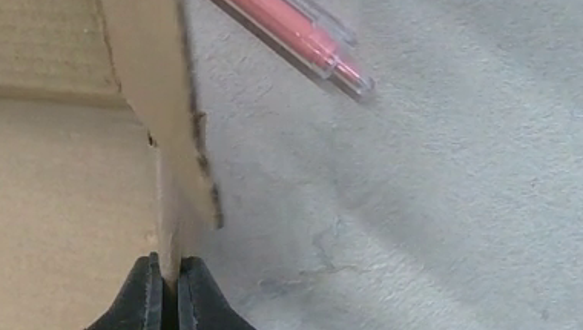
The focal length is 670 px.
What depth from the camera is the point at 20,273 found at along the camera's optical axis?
181mm

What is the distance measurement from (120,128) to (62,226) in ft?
0.108

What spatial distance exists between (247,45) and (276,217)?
51 millimetres

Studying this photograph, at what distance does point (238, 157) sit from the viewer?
198 millimetres

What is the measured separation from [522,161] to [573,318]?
0.044m

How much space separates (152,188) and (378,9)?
8.0 cm

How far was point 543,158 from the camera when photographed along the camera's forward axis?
191 millimetres

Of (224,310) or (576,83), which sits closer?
(224,310)

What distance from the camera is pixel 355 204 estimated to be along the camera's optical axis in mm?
196

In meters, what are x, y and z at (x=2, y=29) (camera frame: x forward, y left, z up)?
(0.127, 0.059, 0.027)

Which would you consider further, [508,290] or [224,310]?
[508,290]

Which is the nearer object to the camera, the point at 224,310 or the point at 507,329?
the point at 224,310

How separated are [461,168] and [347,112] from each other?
0.112 ft

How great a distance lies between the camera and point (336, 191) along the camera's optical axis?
0.644ft

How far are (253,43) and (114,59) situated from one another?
2.75 inches

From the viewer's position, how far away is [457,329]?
0.197 m

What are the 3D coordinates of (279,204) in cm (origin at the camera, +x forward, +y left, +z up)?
(19.8, 0.4, -1.2)

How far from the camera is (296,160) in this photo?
19.6cm

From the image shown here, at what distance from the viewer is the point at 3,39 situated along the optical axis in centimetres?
12.9

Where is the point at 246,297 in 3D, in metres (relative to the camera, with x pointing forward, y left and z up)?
(0.201, 0.014, -0.039)

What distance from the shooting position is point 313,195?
0.646 feet
